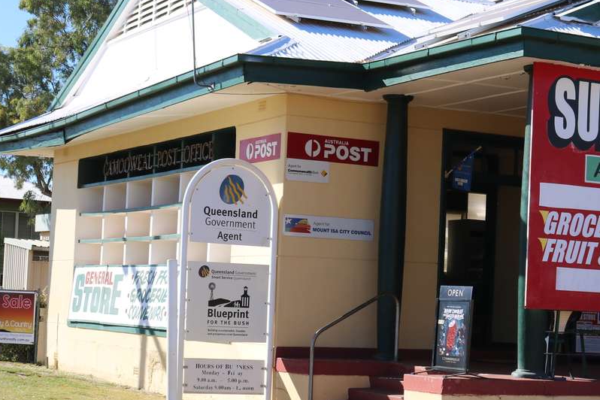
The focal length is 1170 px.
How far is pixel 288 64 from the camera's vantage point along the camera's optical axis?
13.7 m

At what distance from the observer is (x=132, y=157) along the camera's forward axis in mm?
18913

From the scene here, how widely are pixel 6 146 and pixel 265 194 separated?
1013cm

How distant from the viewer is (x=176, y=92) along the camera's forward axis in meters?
15.5

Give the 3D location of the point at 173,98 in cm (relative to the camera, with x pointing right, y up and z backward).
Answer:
(-168, 135, -1562)

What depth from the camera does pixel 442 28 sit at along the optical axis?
1433 centimetres

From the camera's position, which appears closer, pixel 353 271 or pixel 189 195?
pixel 189 195

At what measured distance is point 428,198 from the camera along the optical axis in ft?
50.0

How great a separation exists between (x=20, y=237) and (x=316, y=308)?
3575 cm

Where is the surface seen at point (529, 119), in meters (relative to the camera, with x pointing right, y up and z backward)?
(2.33, 0.82, -11.85)

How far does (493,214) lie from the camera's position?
17604 mm

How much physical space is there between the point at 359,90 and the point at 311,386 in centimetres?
357

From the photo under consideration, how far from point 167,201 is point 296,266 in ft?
13.4

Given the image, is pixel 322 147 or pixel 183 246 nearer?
pixel 183 246

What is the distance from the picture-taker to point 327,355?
1439 cm

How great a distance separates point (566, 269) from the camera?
12000mm

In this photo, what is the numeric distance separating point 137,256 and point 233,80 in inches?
211

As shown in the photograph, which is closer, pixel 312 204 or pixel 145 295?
pixel 312 204

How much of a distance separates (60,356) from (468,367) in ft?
34.6

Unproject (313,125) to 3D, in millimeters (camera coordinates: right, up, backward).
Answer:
(173, 921, -14471)

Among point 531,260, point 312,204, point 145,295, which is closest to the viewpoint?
point 531,260

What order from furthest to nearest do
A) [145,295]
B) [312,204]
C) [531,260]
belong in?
[145,295] > [312,204] > [531,260]

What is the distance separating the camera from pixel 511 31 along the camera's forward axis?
11492 mm
